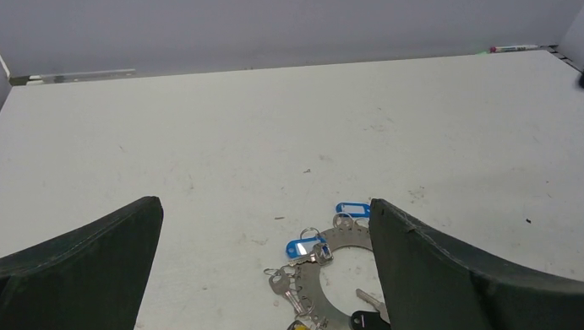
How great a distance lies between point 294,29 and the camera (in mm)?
720

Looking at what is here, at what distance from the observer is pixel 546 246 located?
1.505ft

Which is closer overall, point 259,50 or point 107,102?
point 107,102

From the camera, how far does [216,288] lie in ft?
1.26

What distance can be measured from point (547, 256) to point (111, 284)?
1.656ft

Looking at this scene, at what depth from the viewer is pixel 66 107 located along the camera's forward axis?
0.58 m

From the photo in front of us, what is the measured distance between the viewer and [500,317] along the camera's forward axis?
62mm

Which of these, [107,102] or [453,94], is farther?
[453,94]

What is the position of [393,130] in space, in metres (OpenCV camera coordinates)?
(0.165, -0.057, 0.604)

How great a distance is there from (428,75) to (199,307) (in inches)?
24.21

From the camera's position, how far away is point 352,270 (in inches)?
16.32

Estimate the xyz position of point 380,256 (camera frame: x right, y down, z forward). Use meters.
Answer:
(0.032, 0.033, 0.132)

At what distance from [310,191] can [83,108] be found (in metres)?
0.40

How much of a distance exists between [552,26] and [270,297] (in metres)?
0.93

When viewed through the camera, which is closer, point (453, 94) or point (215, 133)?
point (215, 133)

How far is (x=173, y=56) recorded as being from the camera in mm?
700

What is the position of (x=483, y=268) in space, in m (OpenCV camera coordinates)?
(0.041, 0.022, 0.079)

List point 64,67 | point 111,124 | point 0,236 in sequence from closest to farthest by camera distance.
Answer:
point 0,236 → point 111,124 → point 64,67

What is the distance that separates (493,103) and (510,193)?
0.23 m

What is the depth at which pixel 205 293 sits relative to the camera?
0.38 m

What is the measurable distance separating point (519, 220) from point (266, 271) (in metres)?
0.34

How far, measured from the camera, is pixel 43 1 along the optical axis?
0.57 meters

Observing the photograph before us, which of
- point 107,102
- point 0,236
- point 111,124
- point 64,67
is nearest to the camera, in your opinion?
point 0,236
